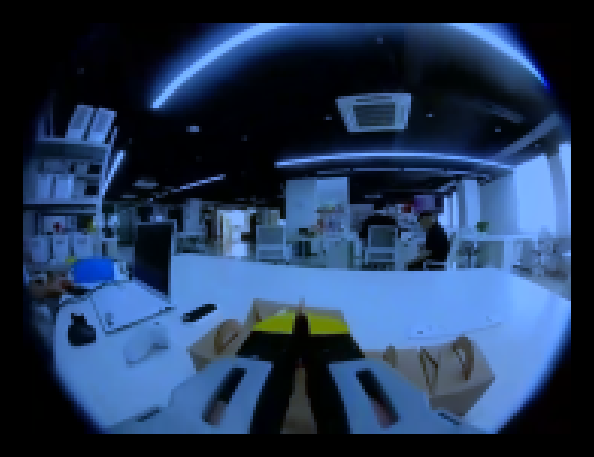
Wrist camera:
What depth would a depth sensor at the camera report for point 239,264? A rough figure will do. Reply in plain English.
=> Depth: 1.1 m.
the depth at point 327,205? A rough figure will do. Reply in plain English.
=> Estimated at 4.0 m.
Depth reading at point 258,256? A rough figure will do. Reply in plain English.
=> About 2.7 m.
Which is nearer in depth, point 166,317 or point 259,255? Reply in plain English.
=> Point 166,317 sits closer.
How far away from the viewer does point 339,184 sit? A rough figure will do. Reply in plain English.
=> The camera is 4.0 m from point 339,184.
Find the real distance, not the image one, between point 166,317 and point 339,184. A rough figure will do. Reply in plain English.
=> Roughly 4.0 m in a straight line.
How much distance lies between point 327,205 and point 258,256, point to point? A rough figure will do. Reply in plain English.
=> 2.0 m or so.
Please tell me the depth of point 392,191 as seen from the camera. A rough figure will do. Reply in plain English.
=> 4.9 m.
